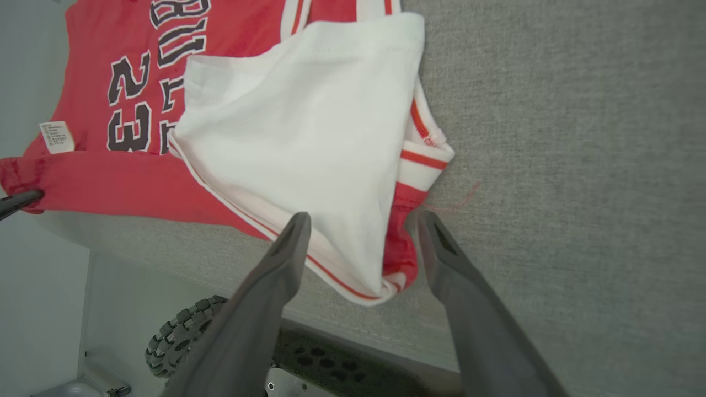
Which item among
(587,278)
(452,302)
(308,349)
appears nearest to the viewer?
(452,302)

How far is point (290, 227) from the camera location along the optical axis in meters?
0.092

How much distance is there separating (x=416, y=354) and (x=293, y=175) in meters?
0.105

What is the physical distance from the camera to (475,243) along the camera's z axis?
11.1 cm

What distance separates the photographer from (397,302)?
0.132 meters

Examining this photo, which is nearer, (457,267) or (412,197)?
(457,267)

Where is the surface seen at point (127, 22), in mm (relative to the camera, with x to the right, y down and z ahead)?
(-199, -157, 233)

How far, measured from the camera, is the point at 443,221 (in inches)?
4.57

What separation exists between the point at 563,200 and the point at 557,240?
1.5cm

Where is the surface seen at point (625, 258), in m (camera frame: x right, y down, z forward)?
(0.094, 0.021, 0.089)

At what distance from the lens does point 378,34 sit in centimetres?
11.6

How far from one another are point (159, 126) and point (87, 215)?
0.644 feet

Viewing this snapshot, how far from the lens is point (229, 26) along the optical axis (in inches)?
6.36

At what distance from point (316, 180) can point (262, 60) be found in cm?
7.5

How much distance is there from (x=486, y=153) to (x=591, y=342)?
80 mm

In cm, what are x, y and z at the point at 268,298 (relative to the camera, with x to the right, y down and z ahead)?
(-2.1, 2.6, 7.0)

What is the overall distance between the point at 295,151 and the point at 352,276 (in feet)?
0.207

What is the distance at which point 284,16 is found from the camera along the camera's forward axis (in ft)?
0.469

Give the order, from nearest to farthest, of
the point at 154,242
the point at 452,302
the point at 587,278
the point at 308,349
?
the point at 452,302, the point at 587,278, the point at 308,349, the point at 154,242

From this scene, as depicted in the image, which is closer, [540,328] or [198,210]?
[540,328]

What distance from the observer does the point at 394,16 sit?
4.55 inches

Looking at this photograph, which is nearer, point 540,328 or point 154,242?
point 540,328

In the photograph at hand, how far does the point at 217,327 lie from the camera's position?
0.200 feet
